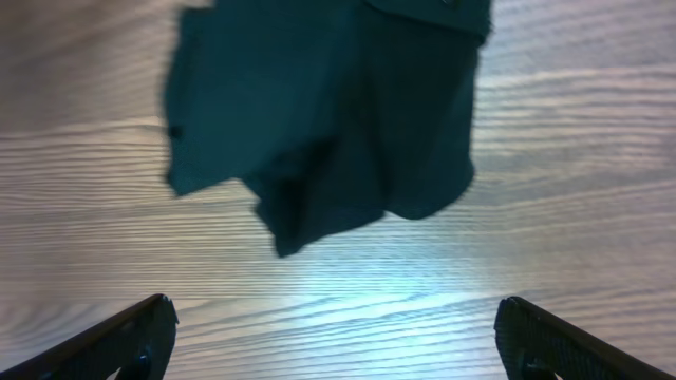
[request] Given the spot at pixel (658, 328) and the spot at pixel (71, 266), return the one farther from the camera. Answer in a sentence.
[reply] The farther one is the spot at pixel (71, 266).
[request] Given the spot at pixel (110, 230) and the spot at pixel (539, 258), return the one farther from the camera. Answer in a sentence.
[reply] The farther one is the spot at pixel (110, 230).
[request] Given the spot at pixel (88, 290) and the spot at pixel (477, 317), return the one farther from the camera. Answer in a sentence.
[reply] The farther one is the spot at pixel (88, 290).
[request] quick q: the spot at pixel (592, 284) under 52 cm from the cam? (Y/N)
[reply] Y
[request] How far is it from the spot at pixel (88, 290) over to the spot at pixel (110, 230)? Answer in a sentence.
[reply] The distance is about 7.2 cm.
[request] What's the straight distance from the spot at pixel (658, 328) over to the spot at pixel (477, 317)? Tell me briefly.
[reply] About 13.3 cm, straight-line.
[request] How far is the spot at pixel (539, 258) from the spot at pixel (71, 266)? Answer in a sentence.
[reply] The distance is about 40.9 cm.
